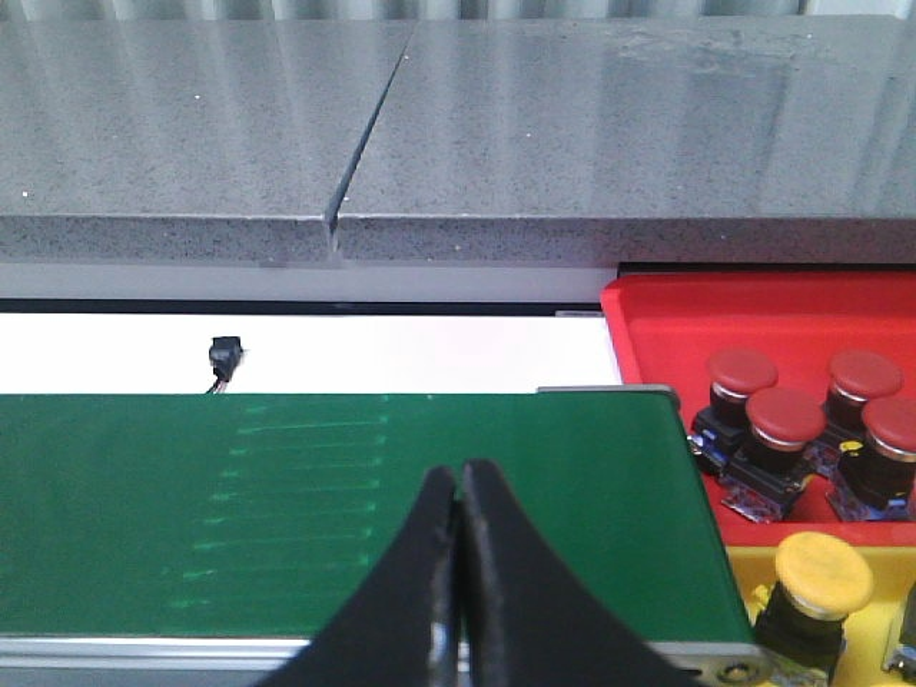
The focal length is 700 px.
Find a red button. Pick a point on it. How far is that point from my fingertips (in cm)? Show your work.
Where the fingertips would meet: at (471, 520), depth ≈ 11.7 cm
Red button: at (787, 415), depth ≈ 36.6 cm
Forward = object depth − fingertip depth = 36.6 − 11.7 = 24.9 cm
Right of the fingertips ≈ 16.9 cm
Down from the fingertips ≈ 1.4 cm
Straight-line distance = √(forward² + right² + down²) = √(24.9² + 16.9² + 1.4²) = 30.1 cm
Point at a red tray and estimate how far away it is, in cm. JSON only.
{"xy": [669, 321], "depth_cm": 55.7}
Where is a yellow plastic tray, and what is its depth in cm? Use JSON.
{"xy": [892, 564], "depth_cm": 35.7}
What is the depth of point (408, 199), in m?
0.539
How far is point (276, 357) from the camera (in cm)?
54.2
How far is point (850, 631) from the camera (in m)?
0.352
